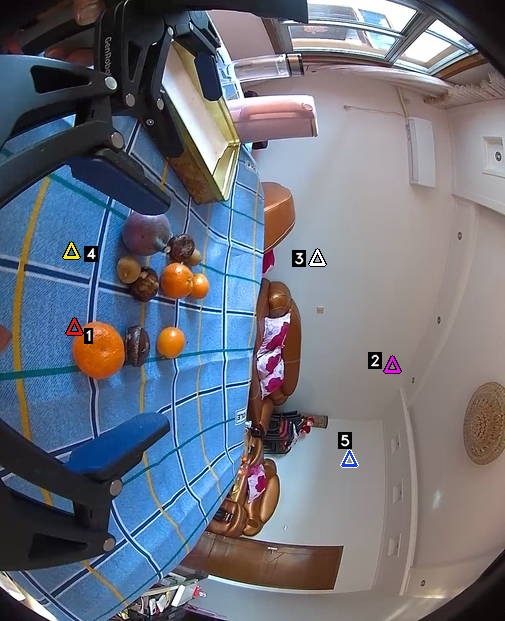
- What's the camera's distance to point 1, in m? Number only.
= 0.17
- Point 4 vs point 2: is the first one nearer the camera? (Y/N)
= Y
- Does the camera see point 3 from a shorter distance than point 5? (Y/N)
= Y
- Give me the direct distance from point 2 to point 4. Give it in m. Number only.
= 4.08
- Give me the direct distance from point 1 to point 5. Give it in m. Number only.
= 4.73
